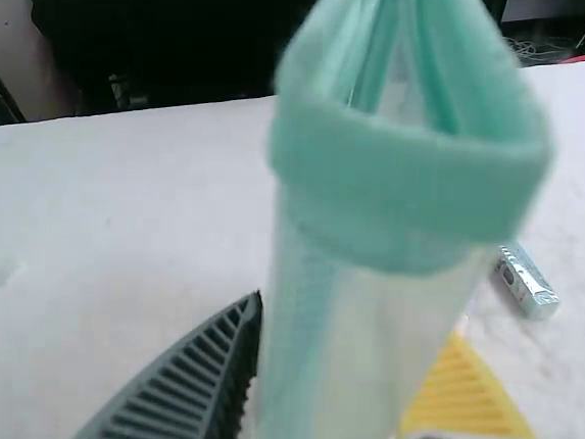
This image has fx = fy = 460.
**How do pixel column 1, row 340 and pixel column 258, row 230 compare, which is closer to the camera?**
pixel column 1, row 340

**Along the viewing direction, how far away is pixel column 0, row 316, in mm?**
287 mm

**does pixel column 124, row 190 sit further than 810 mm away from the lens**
nope

